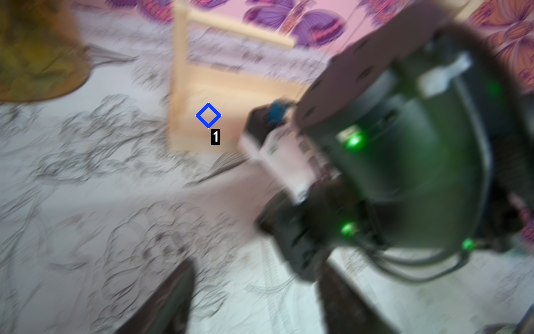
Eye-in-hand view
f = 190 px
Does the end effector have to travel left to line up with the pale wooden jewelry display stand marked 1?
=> yes
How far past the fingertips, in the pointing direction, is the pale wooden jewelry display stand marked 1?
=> 26.1 centimeters
